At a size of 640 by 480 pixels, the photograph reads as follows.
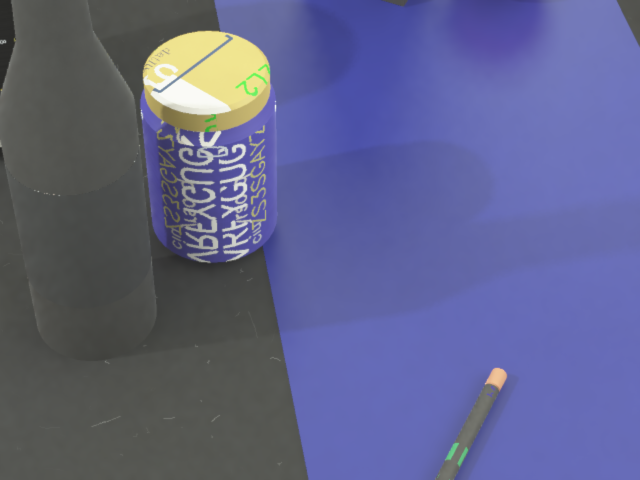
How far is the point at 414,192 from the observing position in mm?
803

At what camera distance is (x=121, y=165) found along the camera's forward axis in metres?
0.642

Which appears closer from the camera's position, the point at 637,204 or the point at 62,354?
the point at 62,354

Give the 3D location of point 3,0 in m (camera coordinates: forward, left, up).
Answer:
(0.734, 0.157, 0.119)

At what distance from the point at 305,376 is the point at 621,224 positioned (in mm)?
198

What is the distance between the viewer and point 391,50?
2.904 ft

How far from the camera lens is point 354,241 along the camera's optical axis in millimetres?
778

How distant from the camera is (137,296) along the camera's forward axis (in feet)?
2.317

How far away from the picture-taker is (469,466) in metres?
0.682

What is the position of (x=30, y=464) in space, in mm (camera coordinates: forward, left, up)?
(680, 133, -103)

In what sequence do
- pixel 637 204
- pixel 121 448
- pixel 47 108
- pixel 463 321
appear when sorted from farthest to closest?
pixel 637 204, pixel 463 321, pixel 121 448, pixel 47 108

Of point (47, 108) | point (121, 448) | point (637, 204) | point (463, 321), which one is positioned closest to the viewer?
point (47, 108)

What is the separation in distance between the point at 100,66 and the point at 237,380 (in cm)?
17.9

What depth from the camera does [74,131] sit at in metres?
0.617

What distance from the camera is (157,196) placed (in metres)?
0.742

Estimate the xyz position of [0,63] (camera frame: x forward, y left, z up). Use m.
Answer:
(0.762, 0.165, 0.091)

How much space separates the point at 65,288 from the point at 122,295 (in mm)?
28

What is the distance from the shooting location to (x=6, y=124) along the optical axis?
2.053 ft

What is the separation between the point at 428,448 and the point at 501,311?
9.4 centimetres

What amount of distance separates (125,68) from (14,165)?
0.245m

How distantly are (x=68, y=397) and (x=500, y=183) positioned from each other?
26.4cm

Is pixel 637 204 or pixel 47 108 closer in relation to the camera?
pixel 47 108
